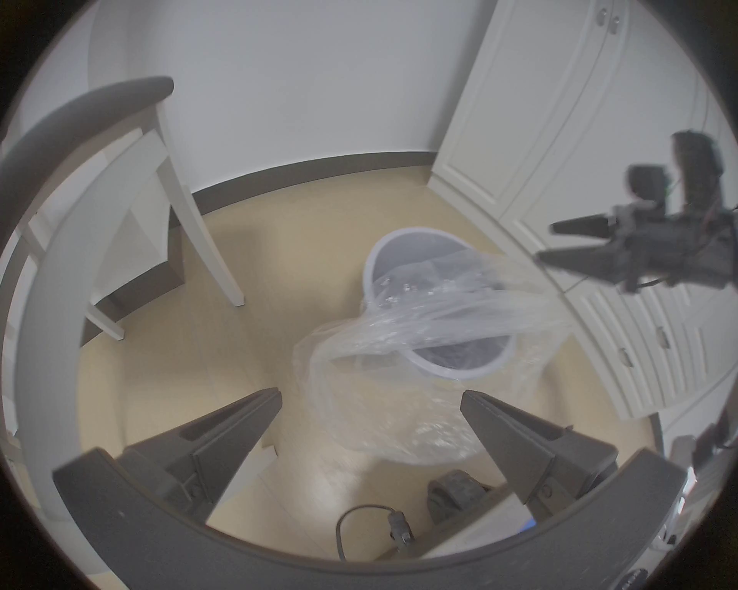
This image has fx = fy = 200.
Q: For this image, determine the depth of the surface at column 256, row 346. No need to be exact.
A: approximately 15 inches
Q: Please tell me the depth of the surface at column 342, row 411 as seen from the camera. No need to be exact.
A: approximately 14 inches
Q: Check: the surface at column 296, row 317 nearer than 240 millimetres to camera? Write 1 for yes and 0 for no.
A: 0
